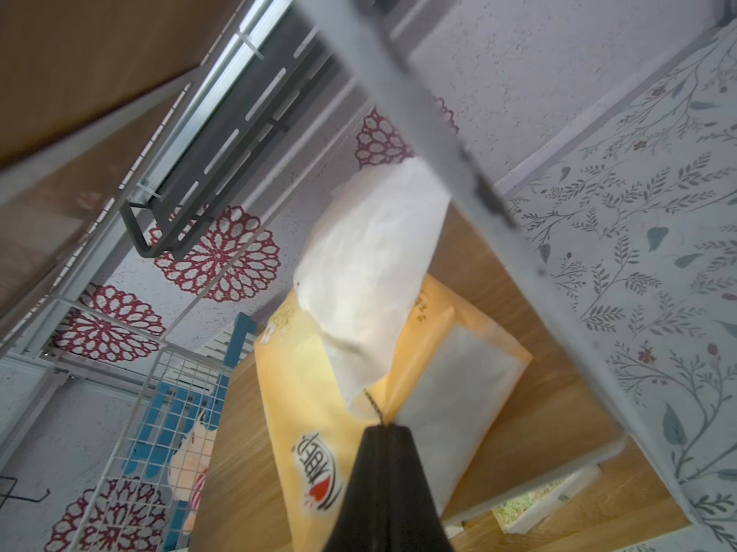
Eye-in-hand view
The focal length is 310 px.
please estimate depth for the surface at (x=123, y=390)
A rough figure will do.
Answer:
That's 0.70 meters.
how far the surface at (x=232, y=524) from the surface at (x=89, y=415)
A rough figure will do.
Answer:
0.62 meters
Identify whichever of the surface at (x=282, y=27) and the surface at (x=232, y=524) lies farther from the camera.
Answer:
The surface at (x=282, y=27) is further away.
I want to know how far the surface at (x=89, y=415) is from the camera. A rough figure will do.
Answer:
Depth: 0.64 meters.
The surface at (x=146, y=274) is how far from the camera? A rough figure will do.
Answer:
Its depth is about 0.57 meters.
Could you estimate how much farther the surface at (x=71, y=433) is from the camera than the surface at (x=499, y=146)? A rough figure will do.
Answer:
Approximately 0.10 meters.
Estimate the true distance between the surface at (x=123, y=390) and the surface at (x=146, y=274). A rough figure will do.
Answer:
Looks like 0.30 meters.
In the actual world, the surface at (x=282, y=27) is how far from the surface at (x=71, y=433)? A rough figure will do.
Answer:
It comes to 0.74 meters.
